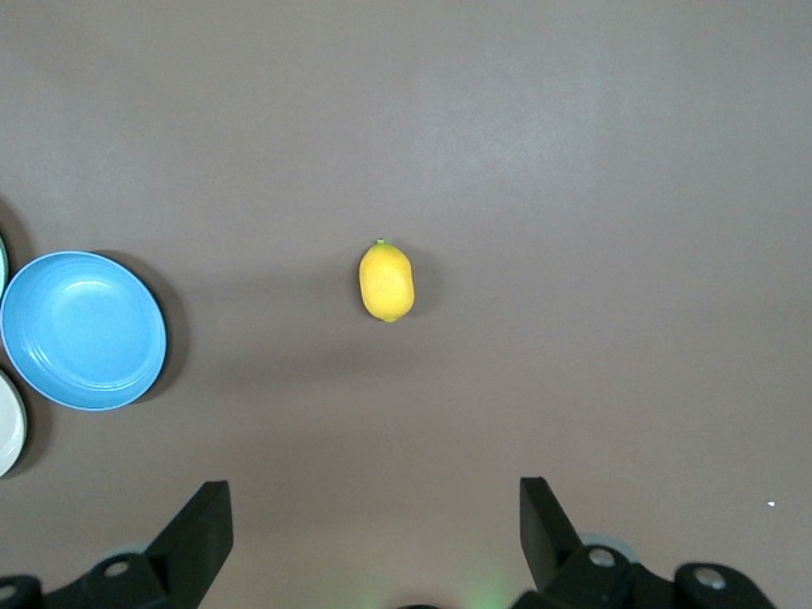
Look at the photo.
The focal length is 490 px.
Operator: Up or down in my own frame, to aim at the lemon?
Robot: Up.
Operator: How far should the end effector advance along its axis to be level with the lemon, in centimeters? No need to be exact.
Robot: 38 cm.
